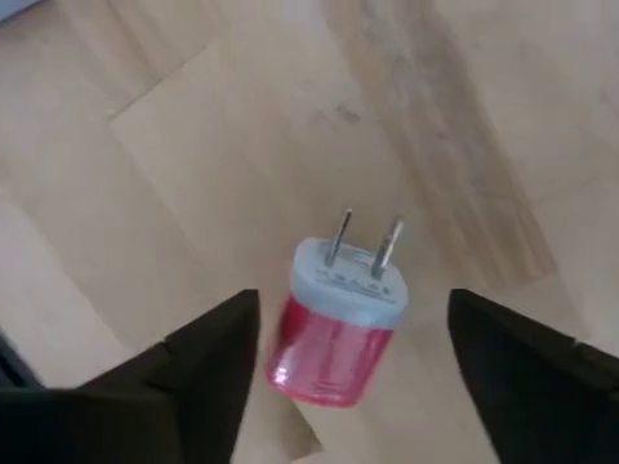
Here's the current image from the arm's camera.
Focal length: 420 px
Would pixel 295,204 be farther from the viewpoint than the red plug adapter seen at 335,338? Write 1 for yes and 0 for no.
1

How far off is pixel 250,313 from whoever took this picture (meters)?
0.095 m.

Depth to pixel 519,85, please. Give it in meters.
0.099 m.

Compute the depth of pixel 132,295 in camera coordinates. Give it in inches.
5.5 in.

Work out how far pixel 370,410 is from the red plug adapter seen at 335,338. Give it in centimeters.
5.6 cm.

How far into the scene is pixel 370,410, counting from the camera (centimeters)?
13.6 cm.

